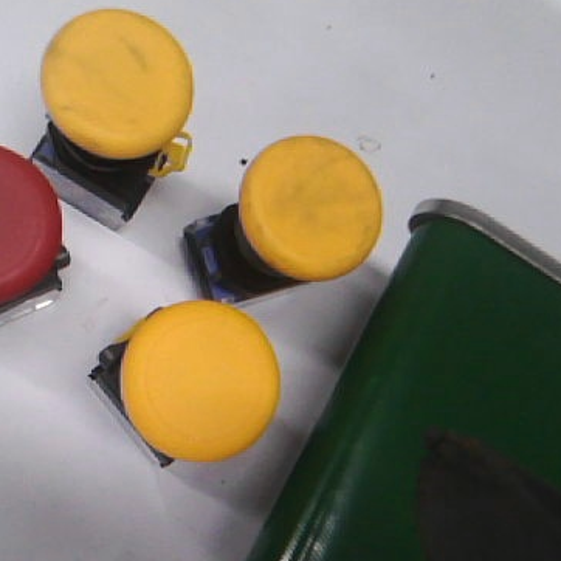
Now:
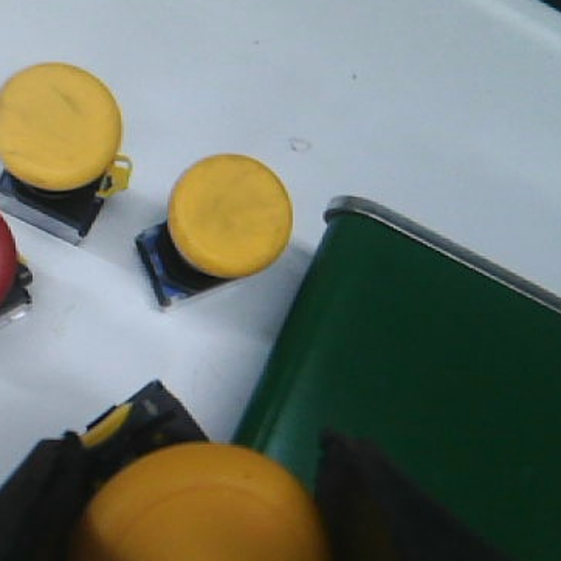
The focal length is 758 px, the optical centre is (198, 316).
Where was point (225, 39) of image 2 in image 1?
[298, 20]
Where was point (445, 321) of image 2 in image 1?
[546, 354]
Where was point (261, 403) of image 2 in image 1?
[328, 430]
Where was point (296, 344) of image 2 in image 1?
[374, 365]
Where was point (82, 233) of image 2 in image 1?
[126, 216]
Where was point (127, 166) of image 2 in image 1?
[186, 144]
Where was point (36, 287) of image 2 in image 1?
[69, 272]
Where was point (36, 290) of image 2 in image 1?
[68, 276]
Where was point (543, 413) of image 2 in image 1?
out of view
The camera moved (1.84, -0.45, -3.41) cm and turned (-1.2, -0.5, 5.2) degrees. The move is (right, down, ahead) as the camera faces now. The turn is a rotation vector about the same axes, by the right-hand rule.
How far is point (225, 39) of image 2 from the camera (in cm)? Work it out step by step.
Match in image 1: (298, 20)
Lens distortion: small
Without the rotation = (298, 20) rotated by (1.2, 0.5, -5.2) degrees = (277, -7)
Disparity in x = 277 − 225 = 52 px
Pixels from centre = 277 − 198 = 79 px
Depth = (focal length × move right − pixels from centre × move ahead) ÷ disparity = (758 × 1.84 − 79 × (-3.41)) ÷ 52 = (1394.72 − (-269.39)) ÷ 52 = 1664.11 ÷ 52 = 32.0 cm
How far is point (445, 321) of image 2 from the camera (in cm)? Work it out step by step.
Match in image 1: (546, 354)
Lens distortion: small
Without the rotation = (546, 354) rotated by (1.2, 0.5, -5.2) degrees = (555, 306)
Disparity in x = 555 − 445 = 110 px
Pixels from centre = 555 − 198 = 357 px
Depth = (focal length × move right − pixels from centre × move ahead) ÷ disparity = (758 × 1.84 − 357 × (-3.41)) ÷ 110 = (1394.72 − (-1217.37)) ÷ 110 = 2612.09 ÷ 110 = 23.7 cm
